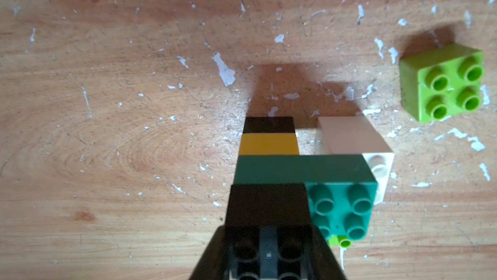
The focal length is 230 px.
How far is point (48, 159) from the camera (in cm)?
16.2
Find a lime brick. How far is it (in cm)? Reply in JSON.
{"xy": [441, 75], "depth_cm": 11.2}
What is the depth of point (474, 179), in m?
0.16
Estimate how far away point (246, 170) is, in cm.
10.1
